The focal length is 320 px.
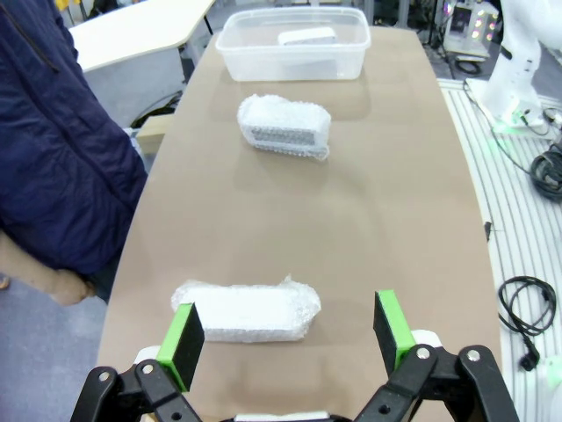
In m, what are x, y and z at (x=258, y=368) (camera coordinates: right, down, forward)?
(-0.032, 0.200, 0.385)

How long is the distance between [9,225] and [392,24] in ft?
9.374

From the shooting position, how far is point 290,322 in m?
0.338

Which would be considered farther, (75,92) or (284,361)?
(75,92)

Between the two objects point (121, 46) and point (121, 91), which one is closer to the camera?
point (121, 46)

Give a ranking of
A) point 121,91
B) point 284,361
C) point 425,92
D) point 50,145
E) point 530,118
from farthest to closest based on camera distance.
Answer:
point 121,91, point 530,118, point 425,92, point 50,145, point 284,361

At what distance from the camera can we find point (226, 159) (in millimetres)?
570

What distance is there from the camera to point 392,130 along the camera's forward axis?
0.571m

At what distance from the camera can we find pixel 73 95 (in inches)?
18.28

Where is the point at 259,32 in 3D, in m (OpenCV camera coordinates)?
(-0.061, -0.471, 0.724)

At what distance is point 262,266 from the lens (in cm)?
45.9

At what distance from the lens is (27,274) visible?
446 millimetres

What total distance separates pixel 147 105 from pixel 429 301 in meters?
2.329

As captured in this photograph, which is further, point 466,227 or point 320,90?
point 320,90

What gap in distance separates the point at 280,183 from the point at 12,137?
450 millimetres

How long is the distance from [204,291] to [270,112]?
303 mm

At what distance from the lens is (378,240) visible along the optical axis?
0.461 metres

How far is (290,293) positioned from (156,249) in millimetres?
255

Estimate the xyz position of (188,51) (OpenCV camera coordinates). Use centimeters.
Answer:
(-37.6, -65.2, 111.0)

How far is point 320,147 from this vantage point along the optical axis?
0.520 metres

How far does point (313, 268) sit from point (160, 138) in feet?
4.779

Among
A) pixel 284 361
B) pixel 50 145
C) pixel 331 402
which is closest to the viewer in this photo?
pixel 331 402

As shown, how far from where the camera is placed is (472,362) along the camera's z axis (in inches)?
3.18
